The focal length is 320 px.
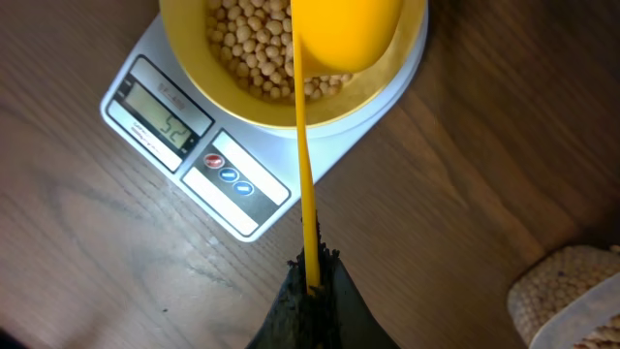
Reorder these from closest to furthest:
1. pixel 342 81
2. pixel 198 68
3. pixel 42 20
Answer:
pixel 198 68
pixel 342 81
pixel 42 20

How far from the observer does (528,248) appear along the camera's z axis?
0.241 meters

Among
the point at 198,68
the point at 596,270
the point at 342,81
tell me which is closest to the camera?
the point at 198,68

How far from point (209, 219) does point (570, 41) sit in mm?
288

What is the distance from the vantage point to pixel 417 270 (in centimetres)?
25.3

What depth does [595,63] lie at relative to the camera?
0.683 ft

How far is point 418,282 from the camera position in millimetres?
255

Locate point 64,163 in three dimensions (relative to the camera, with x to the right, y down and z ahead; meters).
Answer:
(-0.199, -0.008, 0.255)

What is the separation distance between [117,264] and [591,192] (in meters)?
0.383

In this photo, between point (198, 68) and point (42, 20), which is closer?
point (198, 68)

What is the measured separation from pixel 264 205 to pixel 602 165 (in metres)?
0.244

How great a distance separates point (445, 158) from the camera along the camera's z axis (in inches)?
9.07

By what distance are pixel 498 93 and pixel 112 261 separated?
33.6cm

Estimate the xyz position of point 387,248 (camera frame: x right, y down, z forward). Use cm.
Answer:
(6.5, 6.0, 25.1)

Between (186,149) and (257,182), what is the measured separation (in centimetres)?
5.6

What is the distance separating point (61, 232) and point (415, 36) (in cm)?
31.3

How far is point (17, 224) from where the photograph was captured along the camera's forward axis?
272 millimetres

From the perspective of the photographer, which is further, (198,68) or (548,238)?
(548,238)

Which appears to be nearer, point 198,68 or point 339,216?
point 198,68

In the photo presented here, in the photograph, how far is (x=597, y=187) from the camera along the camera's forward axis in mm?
227

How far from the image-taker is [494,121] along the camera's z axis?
0.727 feet

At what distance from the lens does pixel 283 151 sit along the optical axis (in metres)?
0.215

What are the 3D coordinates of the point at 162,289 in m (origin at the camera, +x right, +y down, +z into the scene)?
(-0.128, 0.103, 0.276)
